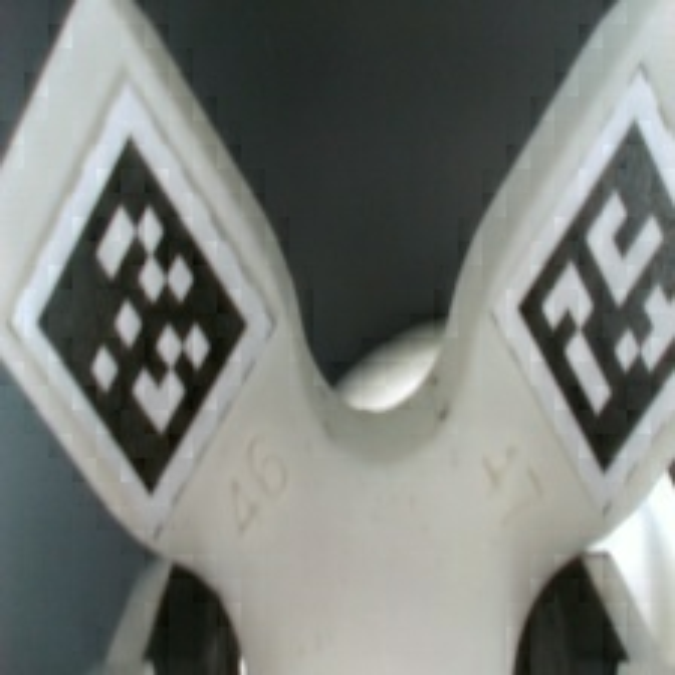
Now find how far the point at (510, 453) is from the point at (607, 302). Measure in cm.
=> Just about 1.7 cm.
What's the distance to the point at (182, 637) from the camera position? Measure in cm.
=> The depth is 6.9 cm.
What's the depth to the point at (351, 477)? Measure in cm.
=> The depth is 7.0 cm.
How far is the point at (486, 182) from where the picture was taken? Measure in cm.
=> Estimated at 16.8 cm.
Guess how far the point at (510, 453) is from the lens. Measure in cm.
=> It's about 6.9 cm away.
